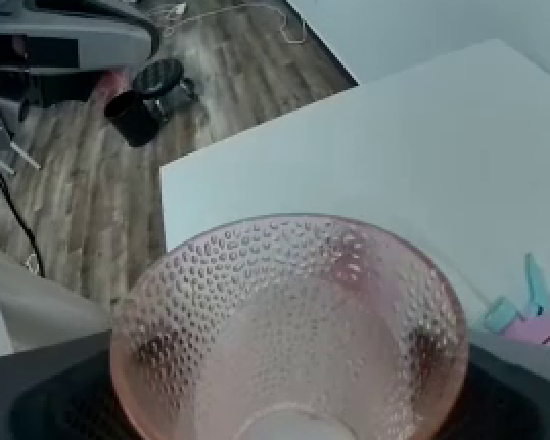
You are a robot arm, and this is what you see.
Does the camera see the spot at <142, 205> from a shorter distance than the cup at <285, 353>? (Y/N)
N

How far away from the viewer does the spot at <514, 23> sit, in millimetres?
388mm

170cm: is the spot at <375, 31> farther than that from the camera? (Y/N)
N

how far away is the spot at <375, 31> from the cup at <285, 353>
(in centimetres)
118cm

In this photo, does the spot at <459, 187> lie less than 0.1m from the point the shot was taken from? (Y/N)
N

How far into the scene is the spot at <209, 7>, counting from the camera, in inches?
101in

